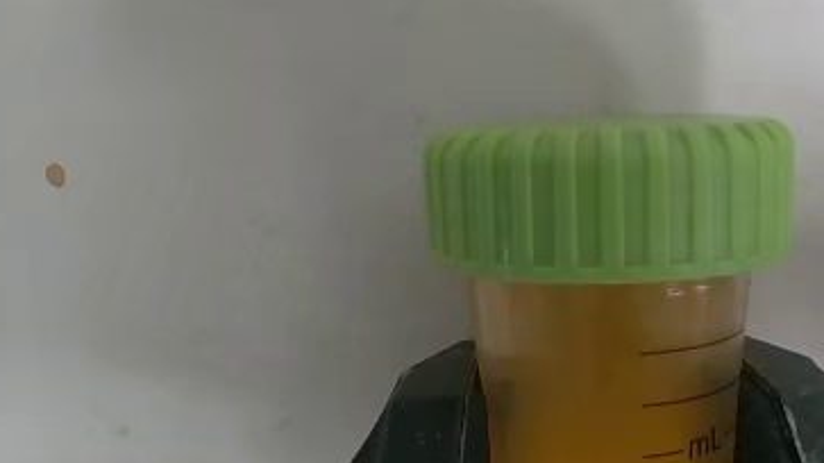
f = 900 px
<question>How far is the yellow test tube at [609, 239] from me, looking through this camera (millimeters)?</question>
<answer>Roughly 75 mm.</answer>
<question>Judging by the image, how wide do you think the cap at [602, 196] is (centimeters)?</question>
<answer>Looks like 1.4 cm.</answer>
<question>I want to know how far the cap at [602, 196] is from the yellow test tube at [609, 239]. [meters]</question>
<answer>Roughly 0.004 m in a straight line.</answer>
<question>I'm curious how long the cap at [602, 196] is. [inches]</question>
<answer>I'd put the cap at [602, 196] at 1.3 in.</answer>
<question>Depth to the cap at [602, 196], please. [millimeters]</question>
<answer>Around 75 mm.</answer>
